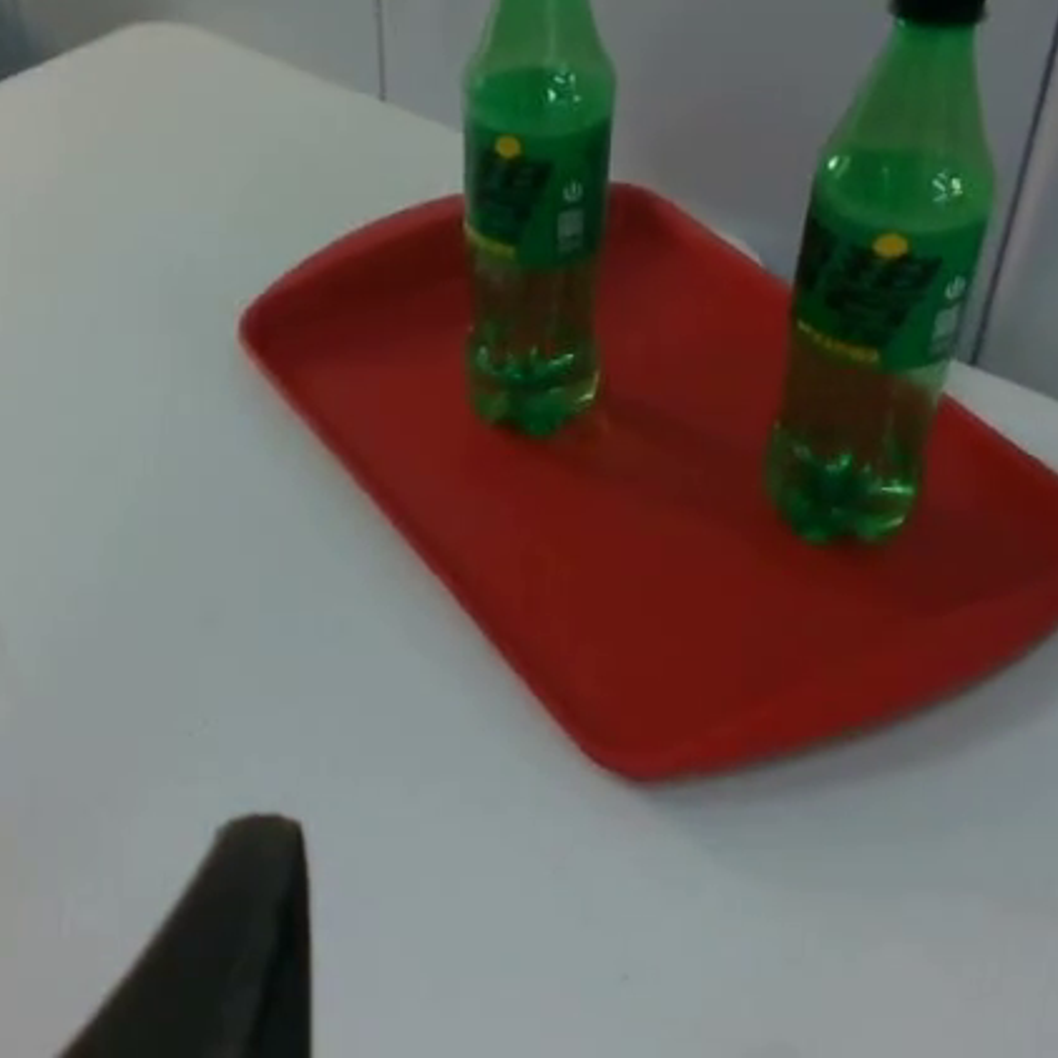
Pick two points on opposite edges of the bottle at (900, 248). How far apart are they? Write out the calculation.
True size ≈ 6.0 cm
Opposite edges: (808, 225), (976, 267)
Size in the image = sqrt((976 - 808)^2 + (267 - 225)^2) = 173 px
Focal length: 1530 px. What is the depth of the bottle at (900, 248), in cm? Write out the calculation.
Depth = focal length * true size / size in the image = 1530 * 6.0 / 173 = 53.1 cm
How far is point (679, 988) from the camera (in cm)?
49.6
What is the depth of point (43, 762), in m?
0.580
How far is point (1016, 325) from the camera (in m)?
0.743
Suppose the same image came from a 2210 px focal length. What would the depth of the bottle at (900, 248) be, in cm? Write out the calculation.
Depth = focal length * true size / size in the image = 2210 * 6.0 / 173 = 76.6 cm
